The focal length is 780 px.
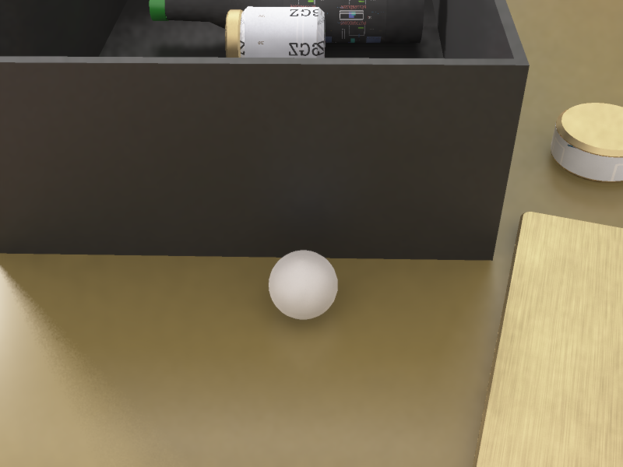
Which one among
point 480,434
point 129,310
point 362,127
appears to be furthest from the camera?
point 129,310

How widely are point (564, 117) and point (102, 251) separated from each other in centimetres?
42.0

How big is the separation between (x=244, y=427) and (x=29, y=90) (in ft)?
0.873

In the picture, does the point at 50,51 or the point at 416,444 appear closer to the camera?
the point at 416,444

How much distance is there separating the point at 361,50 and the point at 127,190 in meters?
0.392

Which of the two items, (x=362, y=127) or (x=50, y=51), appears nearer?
(x=362, y=127)

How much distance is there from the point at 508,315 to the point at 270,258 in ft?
0.615

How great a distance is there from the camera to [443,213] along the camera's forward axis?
578mm

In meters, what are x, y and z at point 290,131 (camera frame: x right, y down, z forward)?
(-0.014, -0.070, 0.536)

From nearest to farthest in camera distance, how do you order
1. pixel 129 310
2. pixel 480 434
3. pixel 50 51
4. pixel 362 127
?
pixel 480 434 < pixel 362 127 < pixel 129 310 < pixel 50 51

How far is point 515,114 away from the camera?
1.707ft

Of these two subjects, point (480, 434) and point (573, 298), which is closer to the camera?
point (480, 434)

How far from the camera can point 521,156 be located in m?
0.714

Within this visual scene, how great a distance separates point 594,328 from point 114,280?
1.161 feet

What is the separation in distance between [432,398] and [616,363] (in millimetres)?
124

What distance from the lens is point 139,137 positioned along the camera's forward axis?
0.544m

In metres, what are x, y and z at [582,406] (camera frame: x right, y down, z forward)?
(0.170, 0.109, 0.486)

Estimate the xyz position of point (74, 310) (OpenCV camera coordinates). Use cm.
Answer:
(-17.5, 5.7, 57.2)

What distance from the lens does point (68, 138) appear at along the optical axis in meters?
0.547

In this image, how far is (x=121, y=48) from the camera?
880mm

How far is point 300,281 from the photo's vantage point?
0.530 metres

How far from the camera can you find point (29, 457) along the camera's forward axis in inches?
18.80

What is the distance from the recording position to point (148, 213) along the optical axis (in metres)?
0.589
